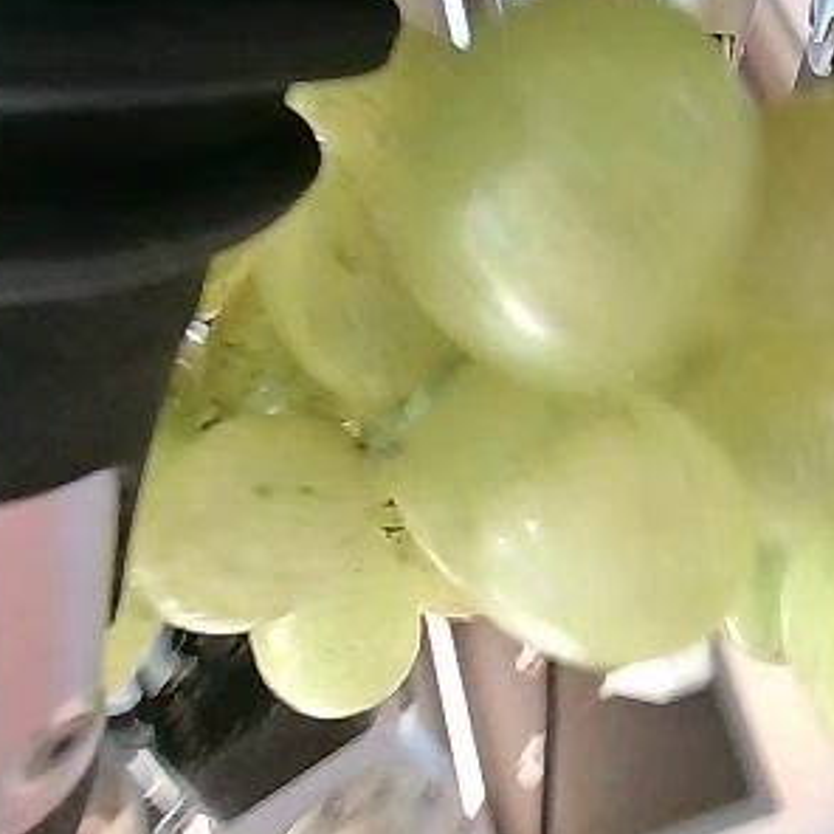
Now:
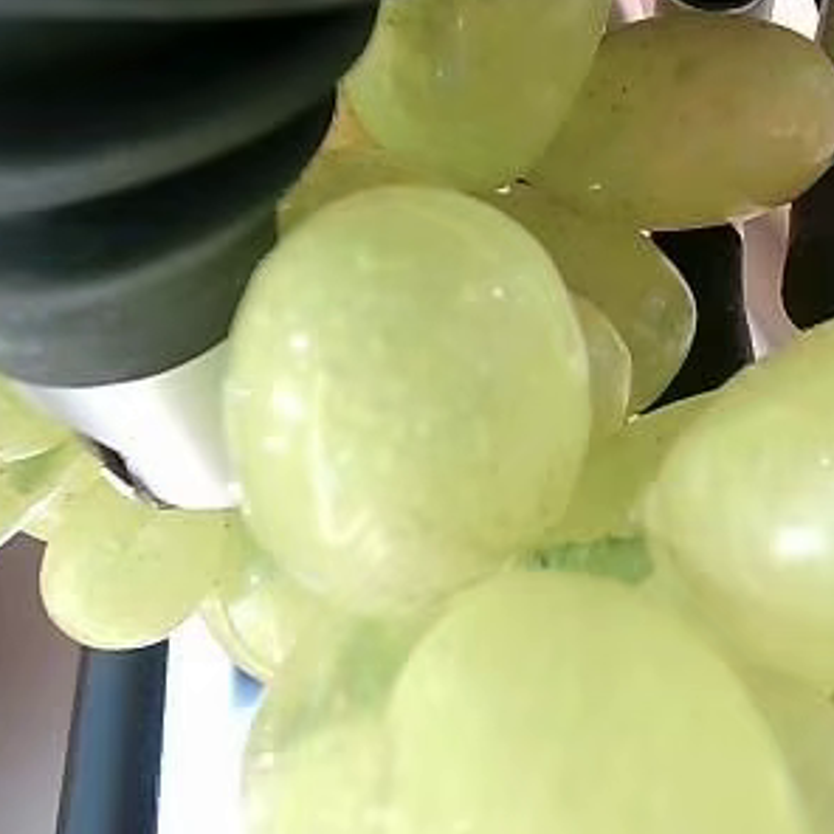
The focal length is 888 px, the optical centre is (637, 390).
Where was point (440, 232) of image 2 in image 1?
moved
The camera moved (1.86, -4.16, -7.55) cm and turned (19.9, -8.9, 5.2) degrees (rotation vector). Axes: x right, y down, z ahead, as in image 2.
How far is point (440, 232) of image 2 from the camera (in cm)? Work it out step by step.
Match in image 1: it moved, so can't triangulate
Estimated depth ~ 7.0 cm
